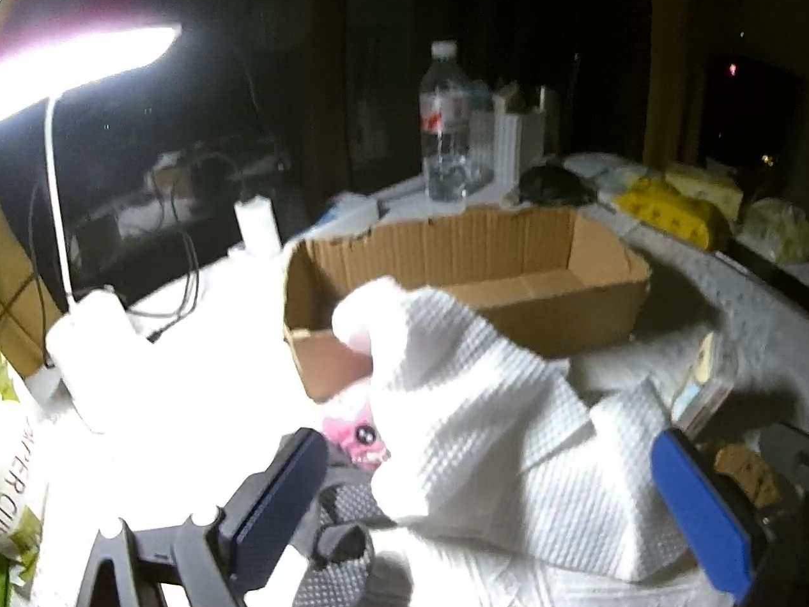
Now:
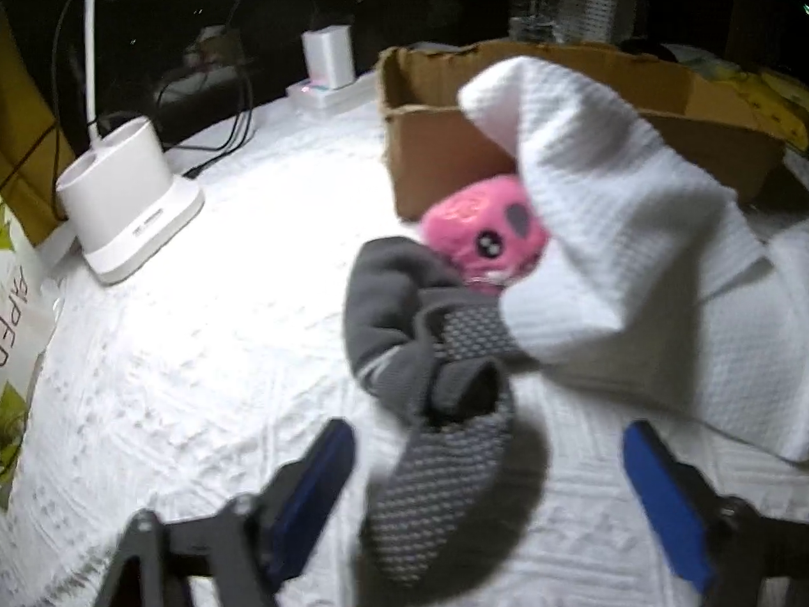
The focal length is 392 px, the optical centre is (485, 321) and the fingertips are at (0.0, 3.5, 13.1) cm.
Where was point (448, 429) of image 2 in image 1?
[330, 567]
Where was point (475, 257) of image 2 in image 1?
[357, 445]
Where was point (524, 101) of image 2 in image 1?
[372, 333]
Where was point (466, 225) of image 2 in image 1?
[348, 422]
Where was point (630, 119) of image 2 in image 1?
[465, 324]
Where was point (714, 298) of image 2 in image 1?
[537, 466]
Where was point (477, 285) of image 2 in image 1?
[360, 464]
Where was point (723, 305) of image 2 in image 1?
[545, 470]
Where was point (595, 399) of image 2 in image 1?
[447, 545]
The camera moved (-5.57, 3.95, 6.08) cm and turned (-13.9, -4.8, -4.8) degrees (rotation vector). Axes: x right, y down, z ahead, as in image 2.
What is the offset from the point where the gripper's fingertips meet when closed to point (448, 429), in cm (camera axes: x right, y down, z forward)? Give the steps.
In image 1: (330, 567)
Lens distortion: too large to triangulate
Estimated depth ≈ 11.2 cm
Right of the camera = (x − centre x) × depth ÷ focal length = (448 − 485) × 11.2 ÷ 392 = -1.1 cm
Down from the camera = (y − centre y) × depth ÷ focal length = (429 − 321) × 11.2 ÷ 392 = 3.1 cm
From the fingertips = (right, down, depth) − fingertips = (-1.1, 3.1, 11.2) − (0.0, 3.5, 13.1) = (-1.1, -0.4, -1.9) cm
Between the fingers? yes
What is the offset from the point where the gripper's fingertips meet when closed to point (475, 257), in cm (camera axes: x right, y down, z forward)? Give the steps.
In image 1: (357, 445)
Lens distortion: too large to triangulate
Estimated depth ≈ 16.5 cm
Right of the camera = (x − centre x) × depth ÷ focal length = (475 − 485) × 16.5 ÷ 392 = -0.4 cm
Down from the camera = (y − centre y) × depth ÷ focal length = (257 − 321) × 16.5 ÷ 392 = -2.7 cm
From the fingertips = (right, down, depth) − fingertips = (-0.4, -2.7, 16.5) − (0.0, 3.5, 13.1) = (-0.4, -6.2, 3.4) cm
Between the fingers? no
